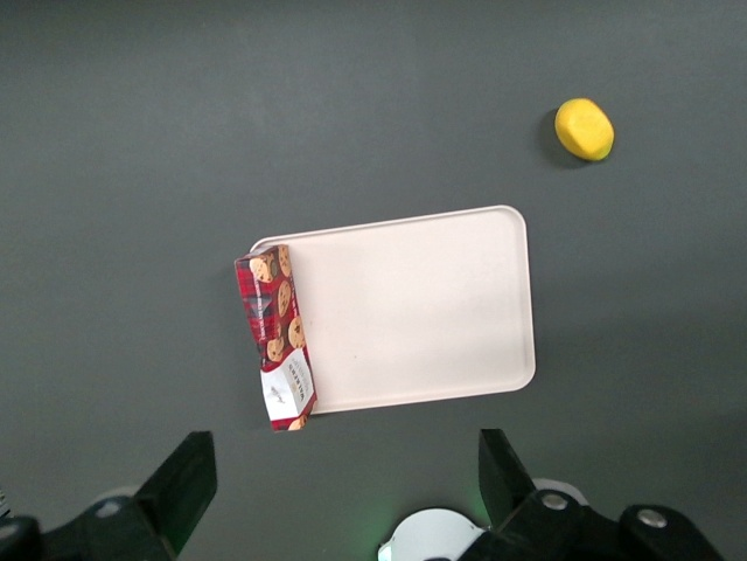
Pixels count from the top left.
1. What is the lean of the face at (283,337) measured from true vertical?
13°.
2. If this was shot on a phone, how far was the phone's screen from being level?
13°.
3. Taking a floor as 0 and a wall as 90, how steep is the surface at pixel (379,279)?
1°.
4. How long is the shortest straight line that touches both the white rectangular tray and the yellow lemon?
9 centimetres.
